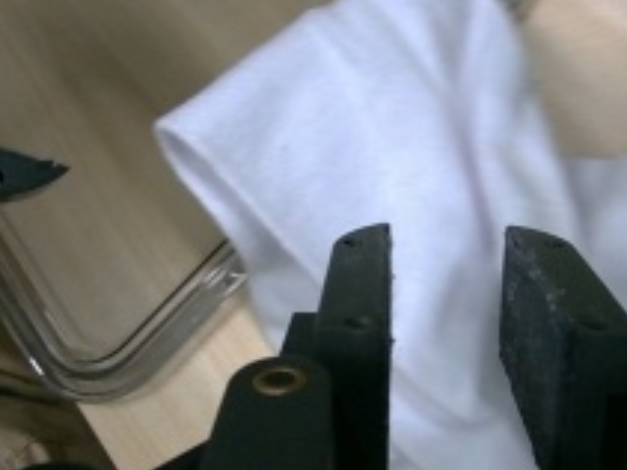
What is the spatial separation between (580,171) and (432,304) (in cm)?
4.7

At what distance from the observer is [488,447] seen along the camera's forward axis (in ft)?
0.354

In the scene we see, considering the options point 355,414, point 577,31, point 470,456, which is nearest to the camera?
point 355,414

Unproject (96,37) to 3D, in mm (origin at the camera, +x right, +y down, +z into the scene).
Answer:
(-73, -68, 231)

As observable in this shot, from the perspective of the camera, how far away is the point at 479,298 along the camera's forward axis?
0.376 feet

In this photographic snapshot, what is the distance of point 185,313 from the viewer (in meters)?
0.193

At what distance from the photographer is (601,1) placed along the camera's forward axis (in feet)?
0.539

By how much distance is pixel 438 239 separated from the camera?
115 millimetres

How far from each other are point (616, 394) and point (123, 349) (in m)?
0.157

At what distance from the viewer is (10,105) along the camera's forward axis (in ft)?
0.790

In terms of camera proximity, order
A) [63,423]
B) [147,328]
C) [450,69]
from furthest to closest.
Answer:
[63,423] → [147,328] → [450,69]

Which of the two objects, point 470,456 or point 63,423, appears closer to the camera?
point 470,456

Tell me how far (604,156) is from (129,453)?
0.513 feet

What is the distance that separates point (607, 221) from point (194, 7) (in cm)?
15.7

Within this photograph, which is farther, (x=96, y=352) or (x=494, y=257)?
(x=96, y=352)

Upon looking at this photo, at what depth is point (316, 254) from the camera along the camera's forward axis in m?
0.121

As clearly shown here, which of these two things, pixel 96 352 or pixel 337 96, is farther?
pixel 96 352

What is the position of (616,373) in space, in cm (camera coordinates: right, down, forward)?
(3.3, 1.5, 6.8)

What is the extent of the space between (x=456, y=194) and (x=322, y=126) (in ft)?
0.097

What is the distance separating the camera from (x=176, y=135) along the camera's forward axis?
0.124 metres

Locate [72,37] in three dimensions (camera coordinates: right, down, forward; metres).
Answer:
(-0.083, -0.069, 0.236)

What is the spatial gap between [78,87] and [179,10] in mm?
44

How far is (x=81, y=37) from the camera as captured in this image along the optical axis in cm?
23.4
